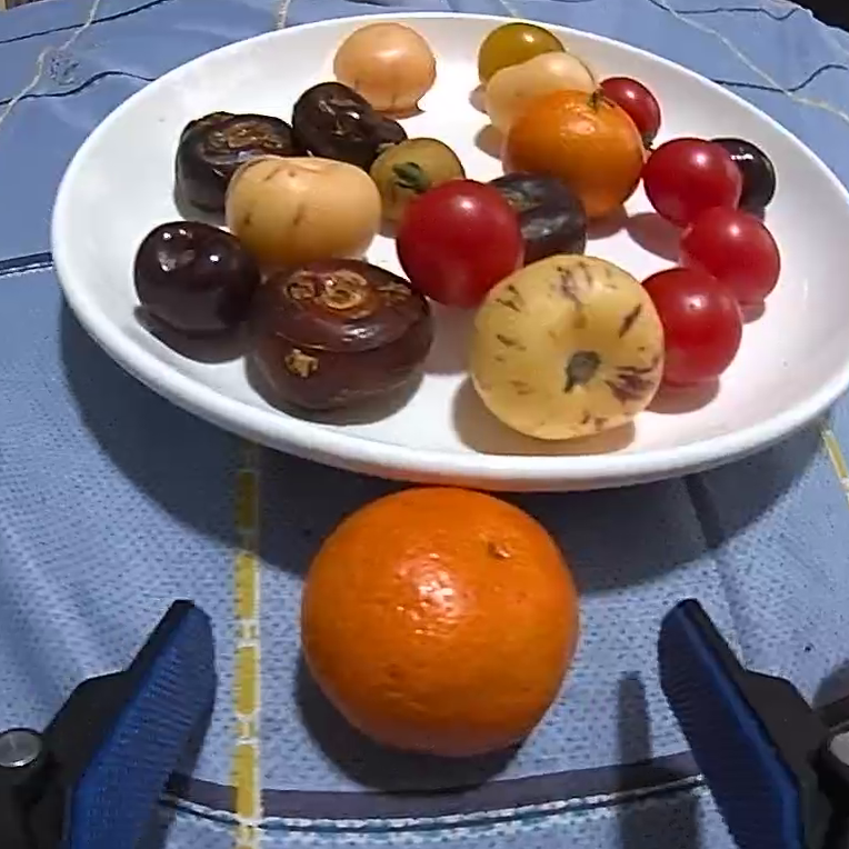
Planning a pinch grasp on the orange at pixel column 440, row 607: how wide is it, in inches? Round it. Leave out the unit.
2
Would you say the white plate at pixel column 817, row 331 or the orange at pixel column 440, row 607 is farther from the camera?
white plate
